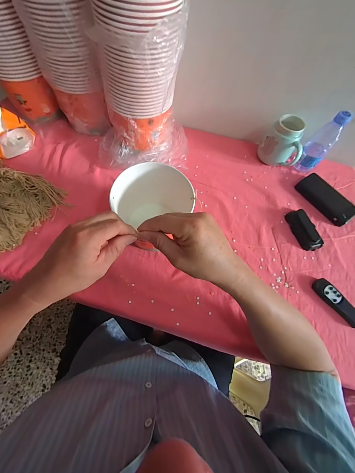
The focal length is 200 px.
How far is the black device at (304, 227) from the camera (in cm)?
51.3
